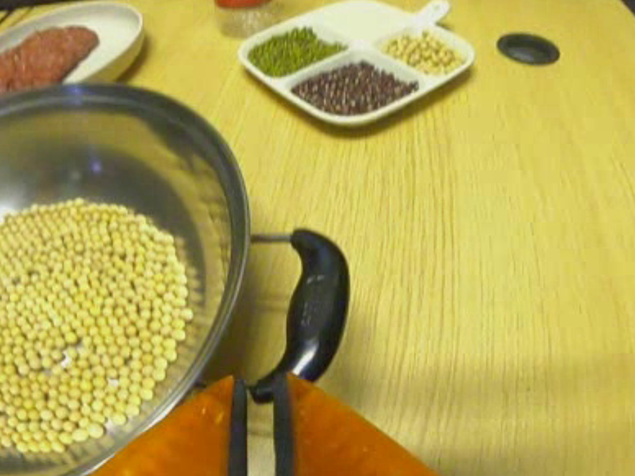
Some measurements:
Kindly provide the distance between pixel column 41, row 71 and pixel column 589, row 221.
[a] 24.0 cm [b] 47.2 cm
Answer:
b
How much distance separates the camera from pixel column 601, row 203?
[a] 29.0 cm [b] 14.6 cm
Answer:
a
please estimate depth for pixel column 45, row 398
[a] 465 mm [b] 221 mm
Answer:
b
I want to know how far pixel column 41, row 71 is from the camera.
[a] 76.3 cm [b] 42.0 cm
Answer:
b
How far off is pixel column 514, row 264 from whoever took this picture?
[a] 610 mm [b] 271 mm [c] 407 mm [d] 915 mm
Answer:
b
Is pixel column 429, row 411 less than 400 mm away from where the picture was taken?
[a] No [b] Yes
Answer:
b
